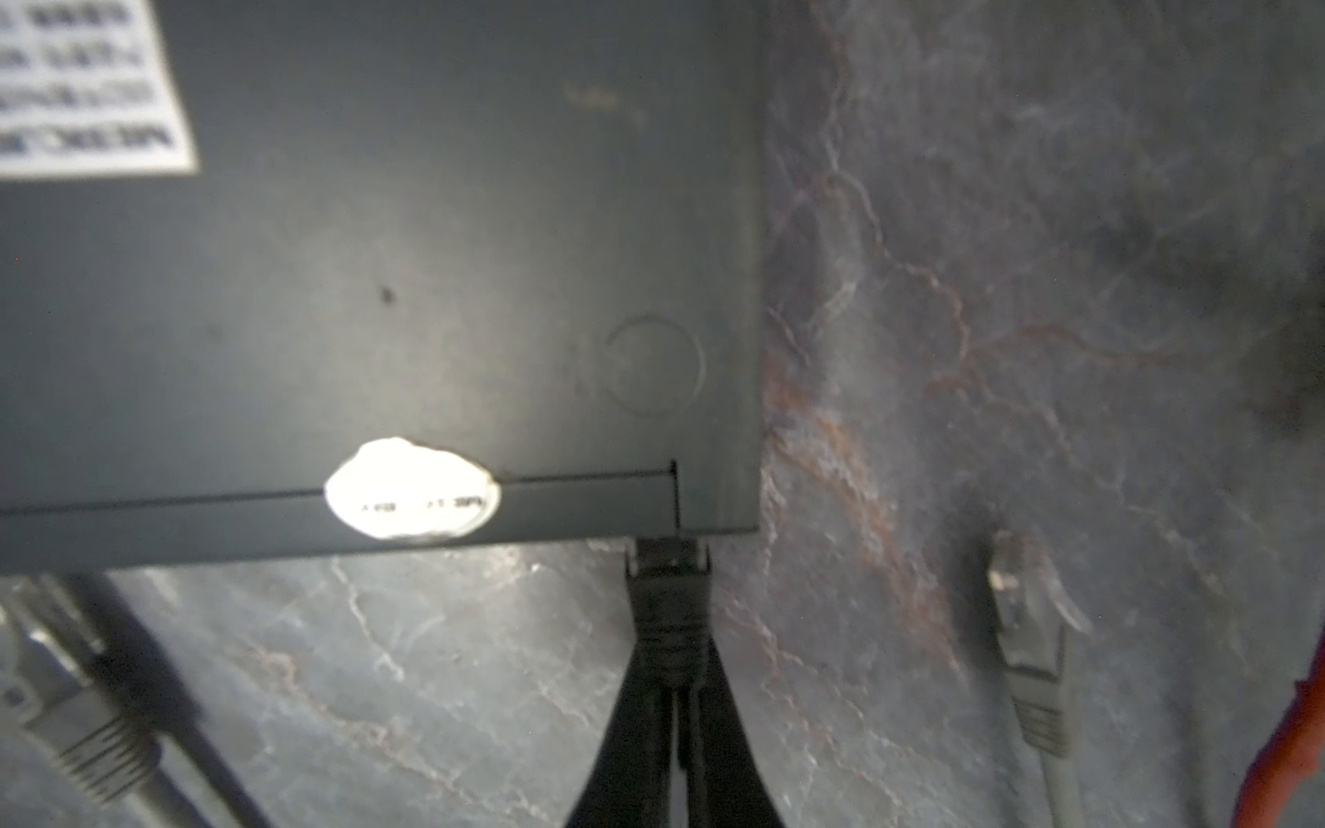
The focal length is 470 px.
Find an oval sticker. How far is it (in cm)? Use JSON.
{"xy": [407, 490], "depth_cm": 5.5}
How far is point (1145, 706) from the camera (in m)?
0.108
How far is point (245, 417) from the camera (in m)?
0.052
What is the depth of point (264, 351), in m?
0.050
